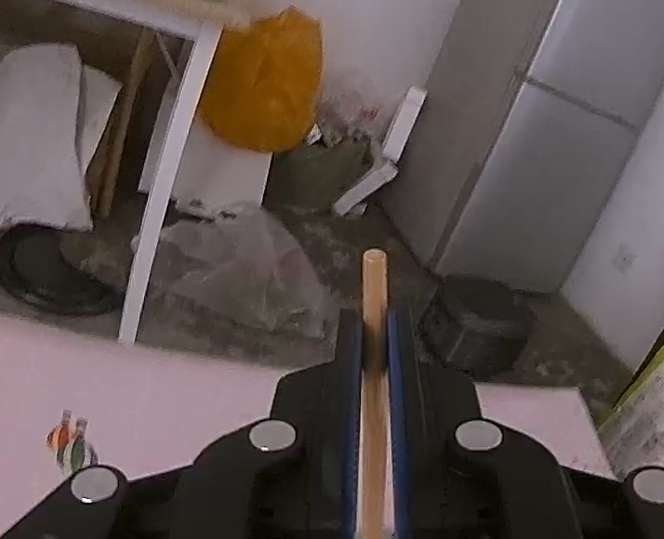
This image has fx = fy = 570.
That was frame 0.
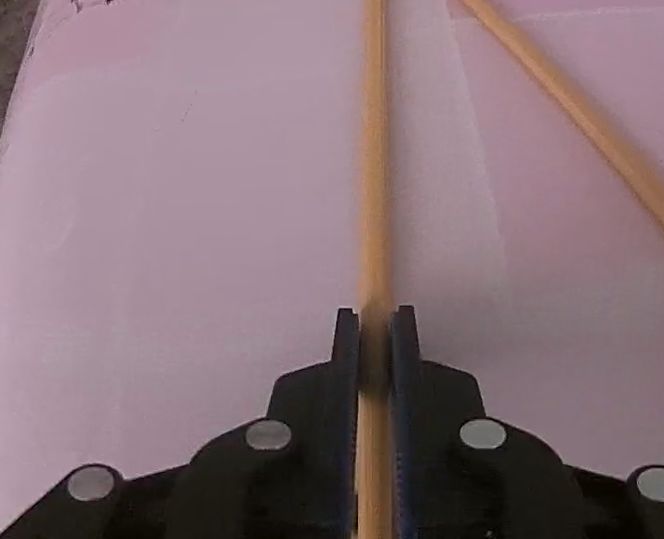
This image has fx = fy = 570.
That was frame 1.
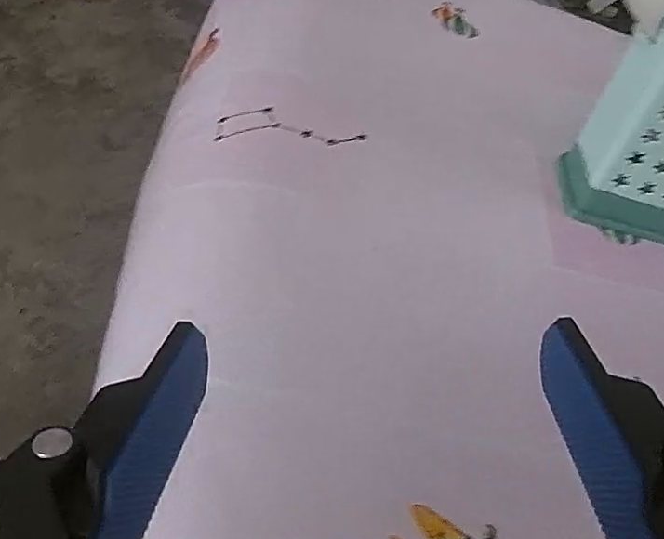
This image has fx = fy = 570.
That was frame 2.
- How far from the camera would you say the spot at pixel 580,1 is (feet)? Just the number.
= 5.7
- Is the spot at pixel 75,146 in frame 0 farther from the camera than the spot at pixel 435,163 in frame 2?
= Yes
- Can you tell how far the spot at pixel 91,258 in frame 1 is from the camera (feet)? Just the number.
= 0.5
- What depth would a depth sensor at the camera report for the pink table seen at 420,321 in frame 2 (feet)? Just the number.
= 0.8
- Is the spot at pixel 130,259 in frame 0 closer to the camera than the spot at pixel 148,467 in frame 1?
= No
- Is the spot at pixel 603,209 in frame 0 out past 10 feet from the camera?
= No
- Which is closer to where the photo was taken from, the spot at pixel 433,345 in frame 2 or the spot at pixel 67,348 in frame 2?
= spot at pixel 433,345 in frame 2
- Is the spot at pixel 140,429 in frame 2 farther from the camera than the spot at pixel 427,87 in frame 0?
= No
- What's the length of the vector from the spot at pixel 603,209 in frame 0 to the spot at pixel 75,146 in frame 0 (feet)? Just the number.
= 5.9
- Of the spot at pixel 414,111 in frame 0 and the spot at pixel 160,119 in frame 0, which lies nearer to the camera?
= spot at pixel 160,119 in frame 0
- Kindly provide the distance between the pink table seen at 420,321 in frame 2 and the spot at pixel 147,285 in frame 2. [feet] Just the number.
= 0.4
